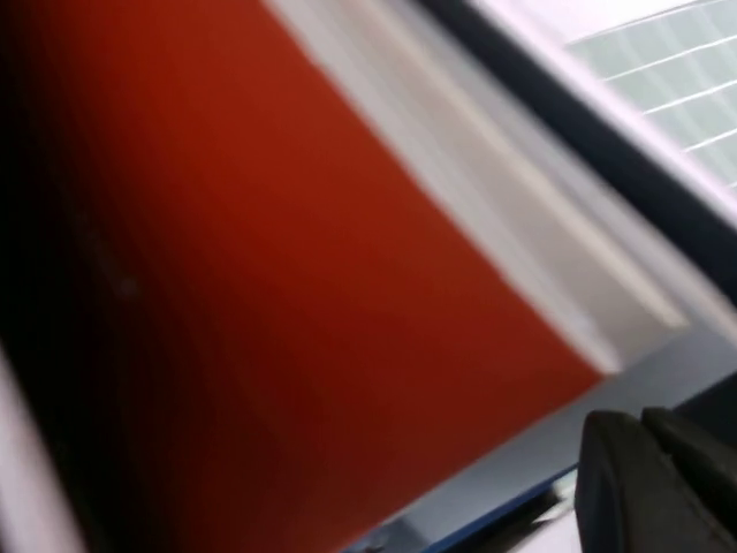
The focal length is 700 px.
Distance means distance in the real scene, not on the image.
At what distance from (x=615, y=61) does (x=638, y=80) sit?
26 mm

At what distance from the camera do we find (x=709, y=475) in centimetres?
9.3

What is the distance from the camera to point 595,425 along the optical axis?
109mm

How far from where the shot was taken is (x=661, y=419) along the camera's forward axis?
4.25 inches

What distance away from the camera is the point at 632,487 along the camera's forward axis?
0.088m

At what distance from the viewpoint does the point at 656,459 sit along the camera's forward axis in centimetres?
9.4

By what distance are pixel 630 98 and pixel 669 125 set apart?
0.039 meters

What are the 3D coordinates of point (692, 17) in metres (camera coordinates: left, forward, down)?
(-0.309, 0.676, -0.256)

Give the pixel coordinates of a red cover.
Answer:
(287, 288)

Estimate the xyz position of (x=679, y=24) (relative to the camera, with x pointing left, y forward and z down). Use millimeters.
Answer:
(-292, 665, -245)

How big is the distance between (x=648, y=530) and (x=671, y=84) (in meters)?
0.622

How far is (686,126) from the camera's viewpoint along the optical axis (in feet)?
1.948

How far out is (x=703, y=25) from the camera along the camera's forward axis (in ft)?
2.210

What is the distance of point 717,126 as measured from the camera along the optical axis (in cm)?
60.4
